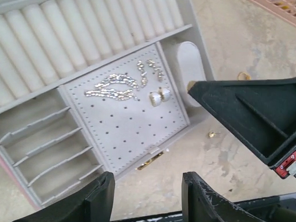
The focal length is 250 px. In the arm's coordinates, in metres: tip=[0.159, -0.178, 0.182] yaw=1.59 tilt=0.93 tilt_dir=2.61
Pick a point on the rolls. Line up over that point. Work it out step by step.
Rolls: pixel (31, 46)
Going straight down, the gripper lands at: (95, 156)
Offset right in the image: about -0.049 m
Offset up in the image: about 0.091 m
Image right, in the arm's axes = (cos(yaw), sin(yaw)) = (cos(1.59), sin(1.59)) = (-0.019, 1.000)
Image up, in the arm's axes = (-sin(yaw), cos(yaw)) = (-1.000, -0.019)
Move = offset right * image right + offset up * image up = -0.049 * (-0.019, 1.000) + 0.091 * (-1.000, -0.019) = (-0.090, -0.051) m
Target = tip + move = (0.159, -0.178) + (-0.090, -0.051) = (0.069, -0.229) m
Distance to move = sqrt((-0.090)^2 + (-0.051)^2) = 0.103 m
Lined up already (within 0.02 m)? 0.103 >= 0.02, so no
